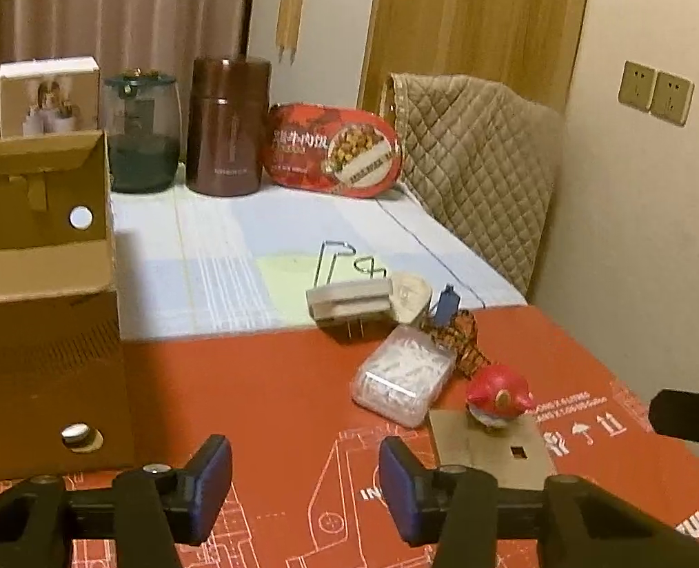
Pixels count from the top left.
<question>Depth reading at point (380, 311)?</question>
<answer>0.447 meters</answer>
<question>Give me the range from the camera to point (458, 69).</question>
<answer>0.893 meters</answer>
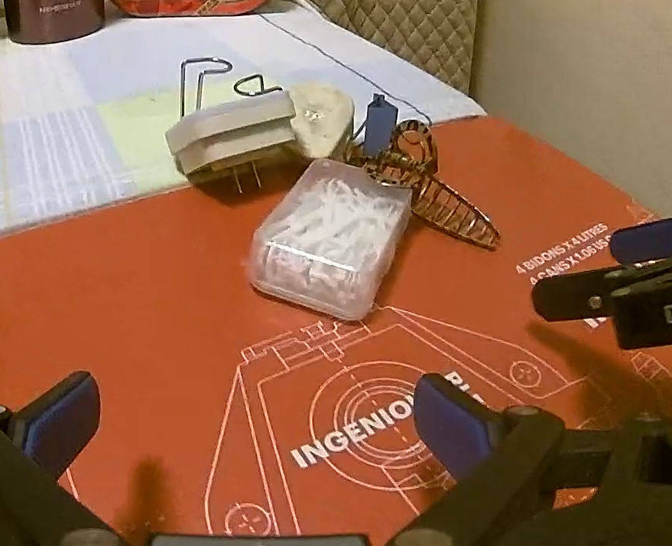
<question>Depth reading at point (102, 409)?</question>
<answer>0.201 meters</answer>
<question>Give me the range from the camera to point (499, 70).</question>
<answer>0.985 meters</answer>
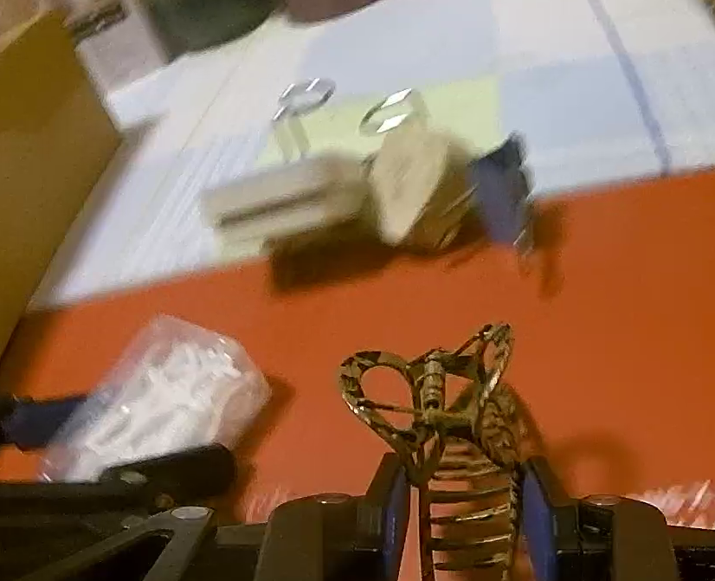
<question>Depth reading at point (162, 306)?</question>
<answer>0.323 meters</answer>
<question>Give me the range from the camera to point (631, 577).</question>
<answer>0.067 meters</answer>
